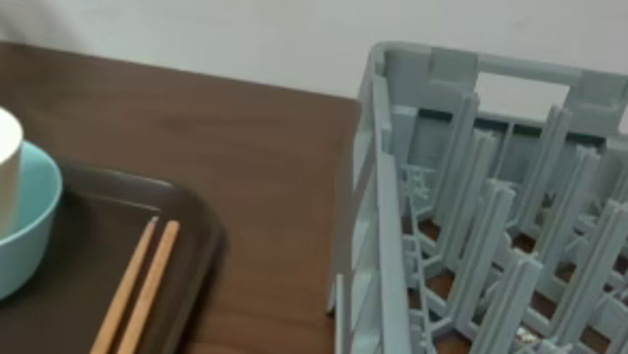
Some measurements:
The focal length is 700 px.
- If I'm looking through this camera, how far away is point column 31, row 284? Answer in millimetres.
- Estimated at 342 millimetres.
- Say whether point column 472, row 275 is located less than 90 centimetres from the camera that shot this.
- Yes
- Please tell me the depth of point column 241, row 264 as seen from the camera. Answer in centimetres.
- Point column 241, row 264 sits about 39.2 centimetres away.
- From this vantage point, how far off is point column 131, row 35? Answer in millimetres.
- Approximately 610 millimetres.
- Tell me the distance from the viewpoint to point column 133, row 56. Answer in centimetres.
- I'd say 61.8 centimetres.
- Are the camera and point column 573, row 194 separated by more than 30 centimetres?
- Yes
